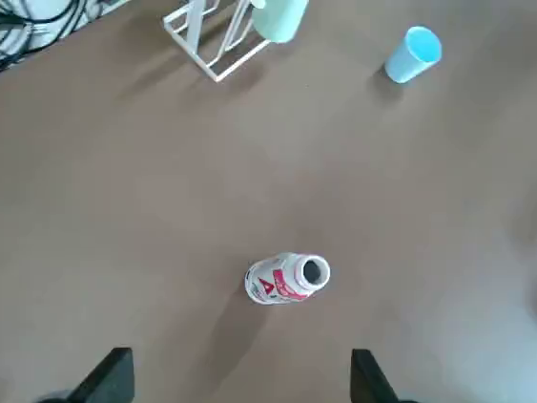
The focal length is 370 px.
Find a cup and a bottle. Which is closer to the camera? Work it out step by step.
Cup: pixel (412, 54), depth ~ 66.8 cm
Bottle: pixel (287, 279), depth ~ 42.6 cm
Depths: 42.6 < 66.8
Closer: bottle
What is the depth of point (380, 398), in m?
0.106
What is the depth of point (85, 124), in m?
0.555
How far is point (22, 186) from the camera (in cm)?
51.2
